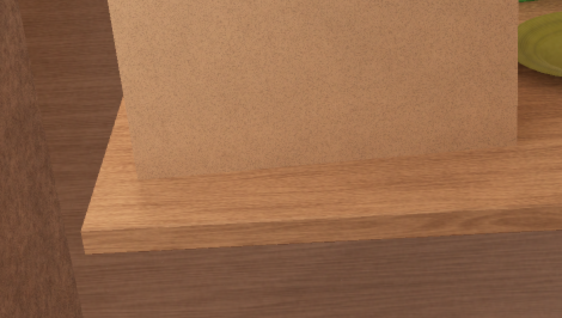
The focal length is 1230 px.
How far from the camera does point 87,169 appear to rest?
9.714ft

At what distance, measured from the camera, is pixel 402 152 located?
122.1 centimetres

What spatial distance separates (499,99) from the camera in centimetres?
119.4

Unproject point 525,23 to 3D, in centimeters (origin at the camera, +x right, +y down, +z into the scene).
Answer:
(28.5, -15.8, 142.6)

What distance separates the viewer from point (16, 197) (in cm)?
175.9

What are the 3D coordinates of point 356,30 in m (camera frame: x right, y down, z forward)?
(0.071, -0.121, 1.151)

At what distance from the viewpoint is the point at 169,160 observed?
1.216 m

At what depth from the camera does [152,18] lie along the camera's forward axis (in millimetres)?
1138

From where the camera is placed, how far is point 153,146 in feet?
3.961

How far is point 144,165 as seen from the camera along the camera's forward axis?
1.218m

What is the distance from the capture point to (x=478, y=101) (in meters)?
1.194
